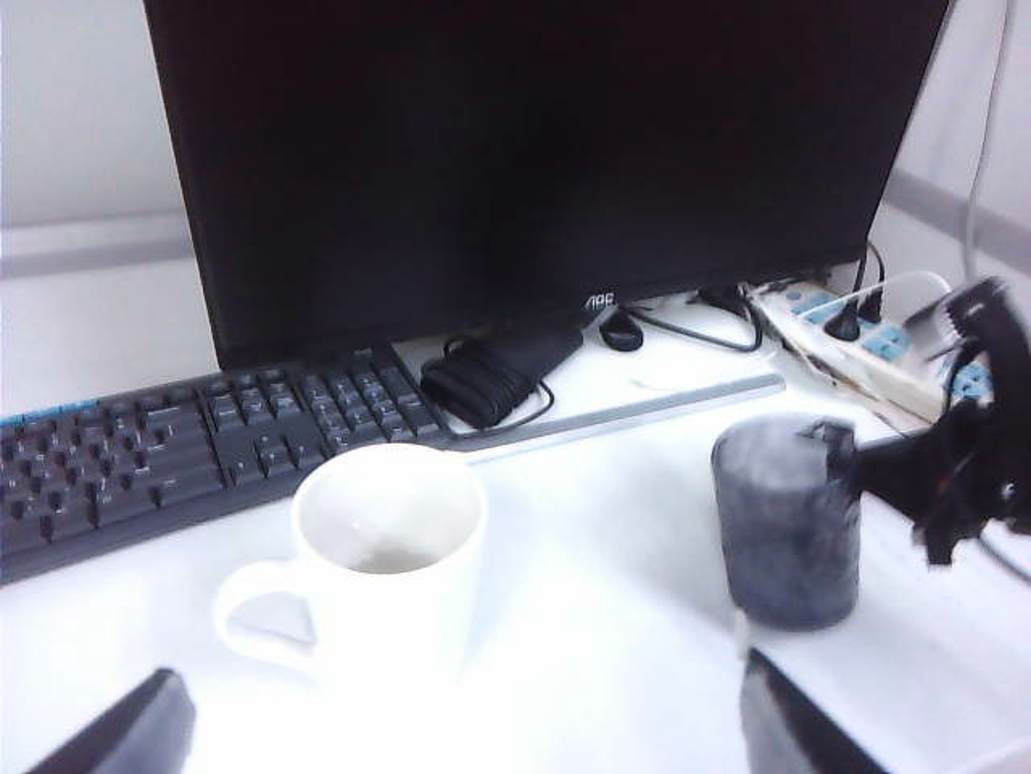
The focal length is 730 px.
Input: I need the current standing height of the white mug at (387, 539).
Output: 122 millimeters
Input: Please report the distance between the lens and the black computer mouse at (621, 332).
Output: 665 millimeters
